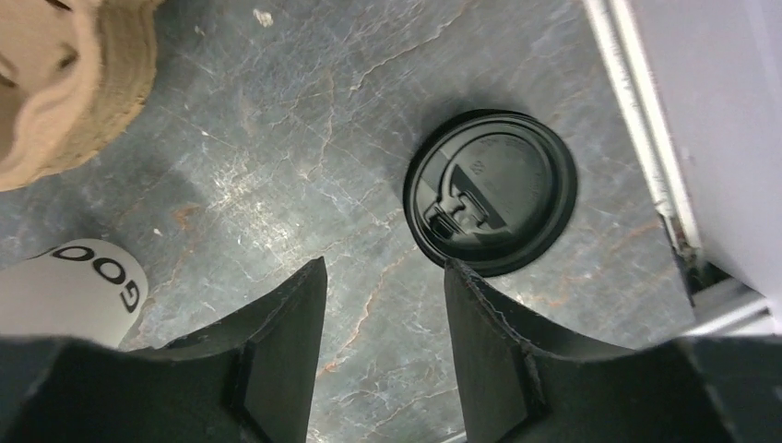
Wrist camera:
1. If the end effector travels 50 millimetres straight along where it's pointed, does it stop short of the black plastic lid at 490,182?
yes
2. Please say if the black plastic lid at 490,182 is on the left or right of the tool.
right
